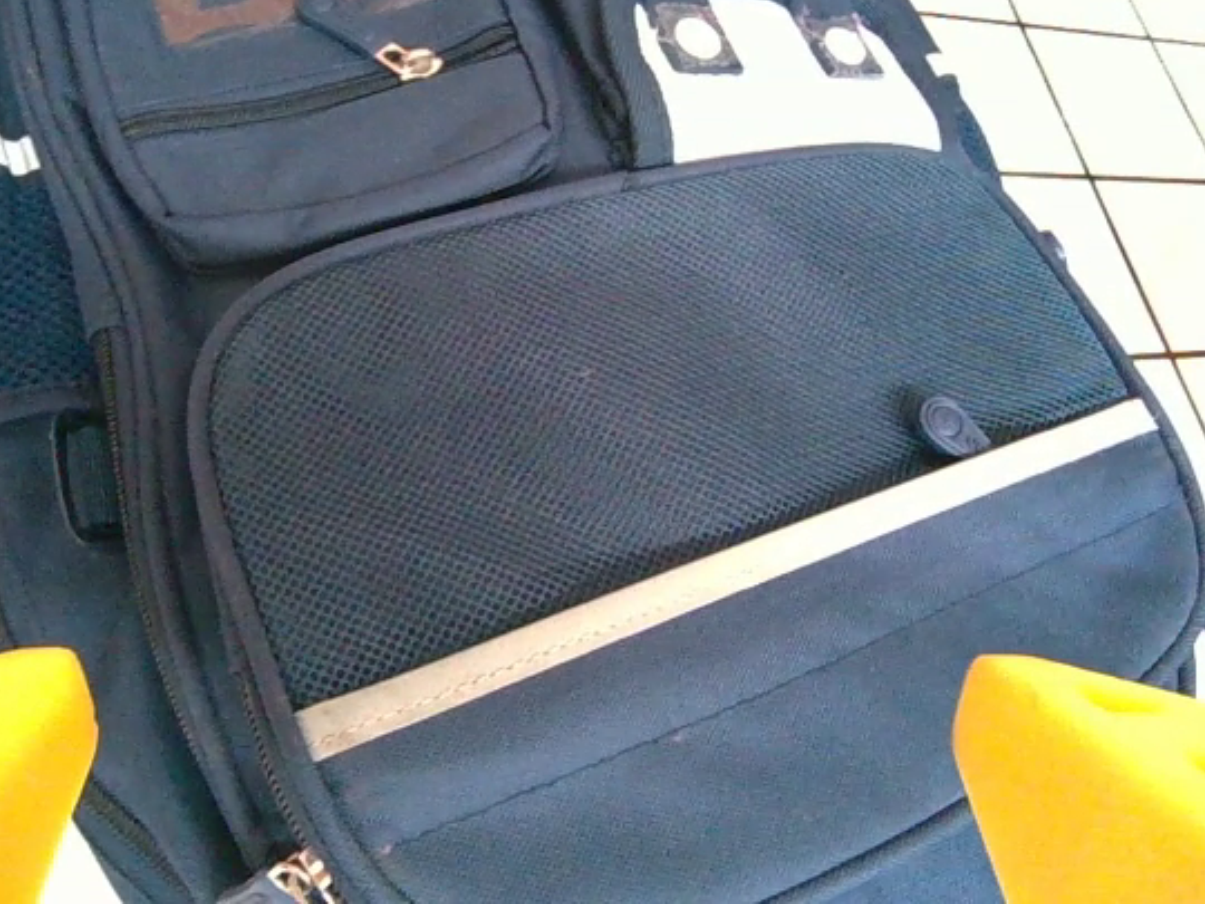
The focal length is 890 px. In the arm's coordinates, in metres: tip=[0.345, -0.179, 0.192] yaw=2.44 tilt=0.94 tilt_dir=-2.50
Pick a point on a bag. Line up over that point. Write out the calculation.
Bag: at (509, 369)
Going straight down, the gripper lands at: (394, 735)
Offset right in the picture: about 0.021 m
Offset up in the picture: about 0.078 m
Picture right, in the arm's axes = (cos(yaw), sin(yaw)) = (cos(2.44), sin(2.44)) = (-0.764, 0.645)
Picture up, in the arm's axes = (-sin(yaw), cos(yaw)) = (-0.645, -0.764)
Move = offset right * picture right + offset up * picture up = 0.021 * (-0.764, 0.645) + 0.078 * (-0.645, -0.764) = (-0.066, -0.046) m
Goal = tip + move = (0.345, -0.179) + (-0.066, -0.046) = (0.279, -0.225) m
Length of the move = sqrt((-0.066)^2 + (-0.046)^2) = 0.080 m
Lined up to begin with (within 0.02 m)? 0.080 >= 0.02, so no
